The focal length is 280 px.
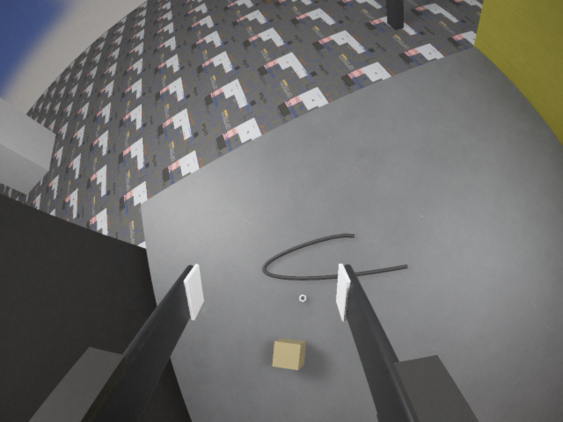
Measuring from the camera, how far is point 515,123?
36.8cm

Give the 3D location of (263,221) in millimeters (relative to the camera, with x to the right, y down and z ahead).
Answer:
(-30, 17, 458)

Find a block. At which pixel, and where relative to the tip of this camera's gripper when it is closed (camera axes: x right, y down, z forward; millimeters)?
(288, 353), offset (17, 153, 193)

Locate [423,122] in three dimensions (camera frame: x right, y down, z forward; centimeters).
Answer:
(24.8, -15.4, 42.6)

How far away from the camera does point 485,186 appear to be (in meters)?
0.361

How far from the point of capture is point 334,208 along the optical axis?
42.8 cm

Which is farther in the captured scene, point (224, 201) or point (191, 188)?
point (191, 188)

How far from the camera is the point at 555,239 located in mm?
292

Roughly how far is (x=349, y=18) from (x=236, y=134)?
44.43 inches

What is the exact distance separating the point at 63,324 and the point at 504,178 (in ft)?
2.754

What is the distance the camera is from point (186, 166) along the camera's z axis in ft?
4.886

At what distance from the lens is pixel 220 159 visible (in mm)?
528

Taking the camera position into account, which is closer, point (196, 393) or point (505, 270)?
point (505, 270)

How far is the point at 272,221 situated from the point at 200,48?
2.041 m

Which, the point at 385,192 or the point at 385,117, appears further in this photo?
the point at 385,117

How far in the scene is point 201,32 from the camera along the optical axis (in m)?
1.989

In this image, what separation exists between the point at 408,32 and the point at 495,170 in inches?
58.94

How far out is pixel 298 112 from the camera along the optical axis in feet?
4.516
